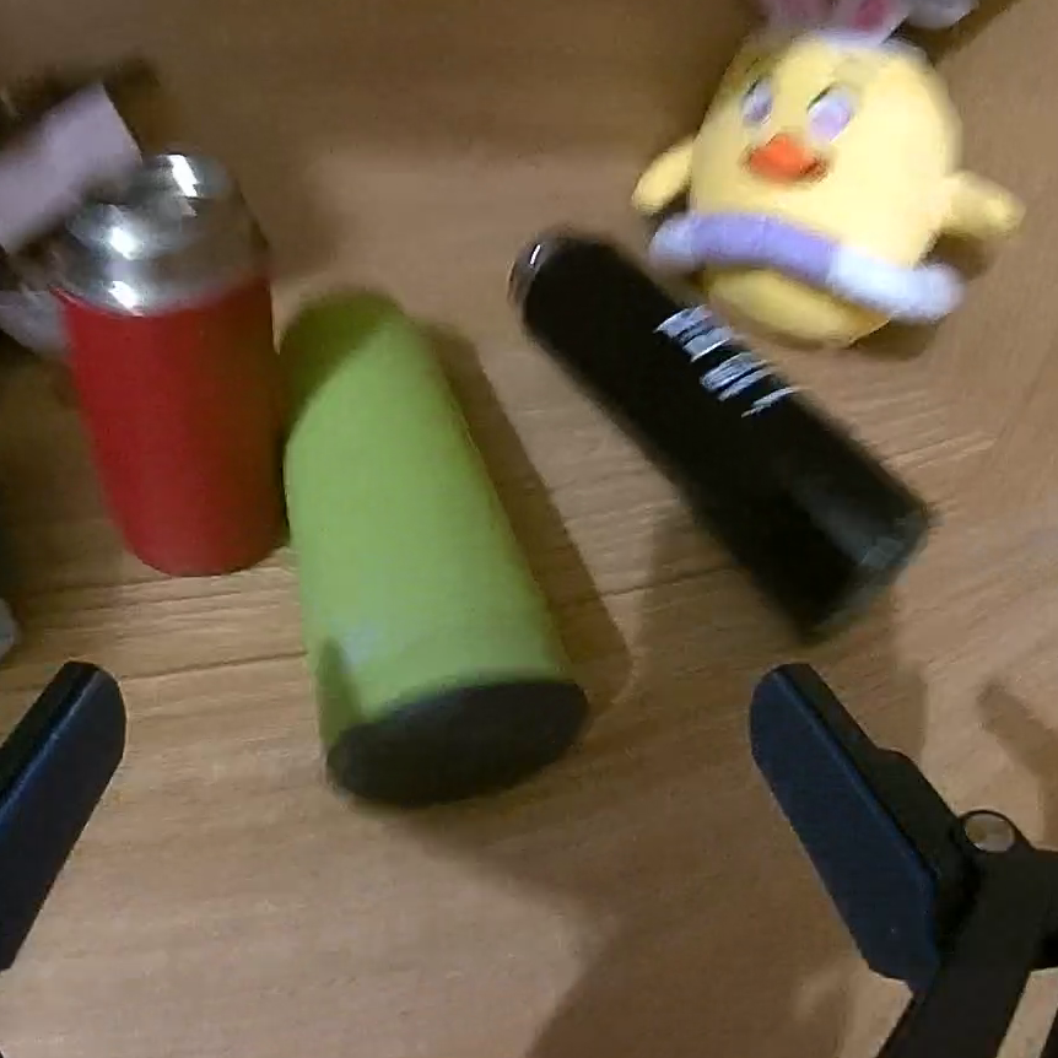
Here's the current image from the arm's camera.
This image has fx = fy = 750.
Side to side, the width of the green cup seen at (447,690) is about 0.06 meters.
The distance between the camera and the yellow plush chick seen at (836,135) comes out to 0.31 meters.
